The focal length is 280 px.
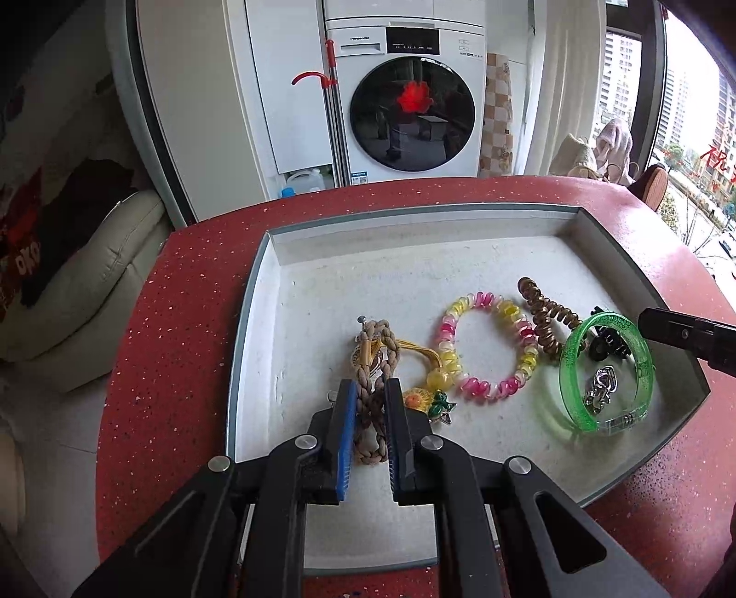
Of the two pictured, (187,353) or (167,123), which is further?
(167,123)

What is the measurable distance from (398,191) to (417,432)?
0.277 meters

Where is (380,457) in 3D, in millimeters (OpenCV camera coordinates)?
(4, 67, 120)

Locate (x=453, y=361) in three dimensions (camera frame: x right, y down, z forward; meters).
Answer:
(0.044, 0.025, 0.146)

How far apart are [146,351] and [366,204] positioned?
0.843 ft

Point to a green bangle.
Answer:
[567,368]

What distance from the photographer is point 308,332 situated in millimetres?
178

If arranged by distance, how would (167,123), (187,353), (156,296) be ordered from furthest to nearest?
1. (167,123)
2. (156,296)
3. (187,353)

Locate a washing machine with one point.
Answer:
[405, 97]

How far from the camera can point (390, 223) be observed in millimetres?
208

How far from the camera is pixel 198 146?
592 millimetres

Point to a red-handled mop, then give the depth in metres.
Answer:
[329,92], 0.632 metres

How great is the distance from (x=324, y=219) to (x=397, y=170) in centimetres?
101.6

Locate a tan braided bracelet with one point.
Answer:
(370,336)

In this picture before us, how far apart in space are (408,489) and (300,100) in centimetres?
113.2

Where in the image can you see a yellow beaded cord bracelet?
(437,382)

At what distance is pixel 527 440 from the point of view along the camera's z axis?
4.79 inches

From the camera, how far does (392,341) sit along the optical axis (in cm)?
15.0

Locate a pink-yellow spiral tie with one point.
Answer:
(479, 300)

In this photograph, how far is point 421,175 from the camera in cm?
108.7

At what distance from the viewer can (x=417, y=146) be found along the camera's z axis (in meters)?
0.984

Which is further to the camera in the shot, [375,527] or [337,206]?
[337,206]

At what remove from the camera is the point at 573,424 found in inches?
4.79
